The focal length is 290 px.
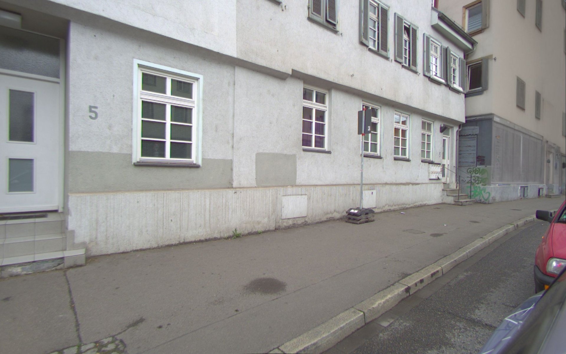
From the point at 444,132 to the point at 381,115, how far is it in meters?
4.95

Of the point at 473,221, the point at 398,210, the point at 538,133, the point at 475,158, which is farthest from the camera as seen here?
the point at 538,133

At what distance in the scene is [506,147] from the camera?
14124 mm

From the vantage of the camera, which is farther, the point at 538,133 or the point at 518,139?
the point at 538,133

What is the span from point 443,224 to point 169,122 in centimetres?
703

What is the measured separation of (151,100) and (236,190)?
2.23m

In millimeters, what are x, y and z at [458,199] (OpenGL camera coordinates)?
(7454, -1028, -12182)

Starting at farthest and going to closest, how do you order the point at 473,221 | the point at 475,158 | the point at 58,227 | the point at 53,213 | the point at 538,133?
the point at 538,133
the point at 475,158
the point at 473,221
the point at 53,213
the point at 58,227

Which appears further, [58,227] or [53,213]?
[53,213]

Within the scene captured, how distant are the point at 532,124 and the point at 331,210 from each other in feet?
45.7

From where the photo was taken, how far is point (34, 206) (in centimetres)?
475

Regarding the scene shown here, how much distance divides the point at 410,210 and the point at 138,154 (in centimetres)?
856

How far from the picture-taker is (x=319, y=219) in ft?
24.7

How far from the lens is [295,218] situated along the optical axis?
7.00m

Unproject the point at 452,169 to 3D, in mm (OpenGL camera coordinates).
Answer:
(8006, 174, -13499)

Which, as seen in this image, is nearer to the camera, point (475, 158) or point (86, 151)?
point (86, 151)

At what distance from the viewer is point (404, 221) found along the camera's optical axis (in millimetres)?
7890

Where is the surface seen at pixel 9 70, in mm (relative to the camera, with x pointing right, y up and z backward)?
(-4174, 1540, -4527)

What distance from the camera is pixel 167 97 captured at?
5.27 m

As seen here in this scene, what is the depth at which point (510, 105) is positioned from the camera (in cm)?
1385

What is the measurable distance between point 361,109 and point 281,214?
11.8 feet

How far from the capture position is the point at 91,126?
449cm

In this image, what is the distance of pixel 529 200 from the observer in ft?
45.6
